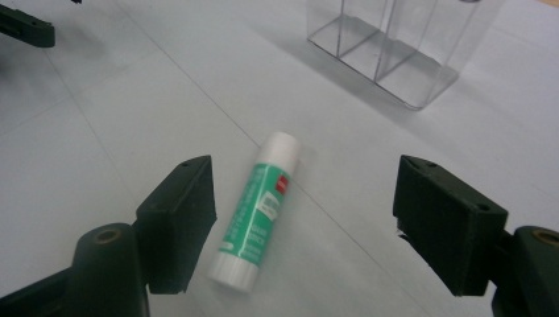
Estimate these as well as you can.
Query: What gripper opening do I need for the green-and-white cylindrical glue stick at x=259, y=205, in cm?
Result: 2.4 cm.
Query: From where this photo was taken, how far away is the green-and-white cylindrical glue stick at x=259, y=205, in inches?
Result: 6.4 in.
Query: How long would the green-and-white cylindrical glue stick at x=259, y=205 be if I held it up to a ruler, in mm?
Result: 96 mm.
